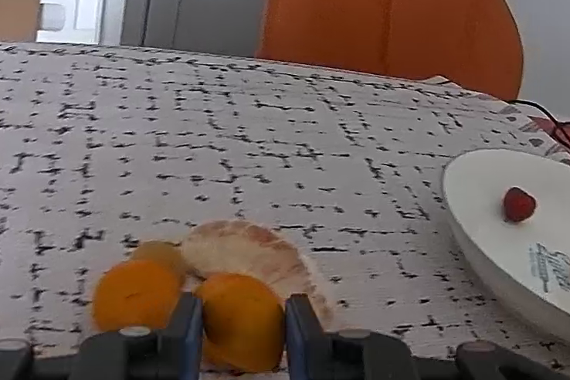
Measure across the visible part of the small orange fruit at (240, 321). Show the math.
Actual size ≈ 2.5 cm
Opposite edges: (236, 274), (245, 370)
Apparent size = sqrt((245 - 236)^2 + (370 - 274)^2) = 96 px
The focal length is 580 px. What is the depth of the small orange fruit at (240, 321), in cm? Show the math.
Depth = focal length * actual size / apparent size = 580 * 2.5 / 96 = 15.1 cm
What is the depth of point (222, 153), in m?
0.39
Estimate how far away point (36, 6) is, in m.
1.57
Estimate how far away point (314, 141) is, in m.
0.43
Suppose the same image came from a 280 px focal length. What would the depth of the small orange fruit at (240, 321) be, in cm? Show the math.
Depth = focal length * actual size / apparent size = 280 * 2.5 / 96 = 7.3 cm
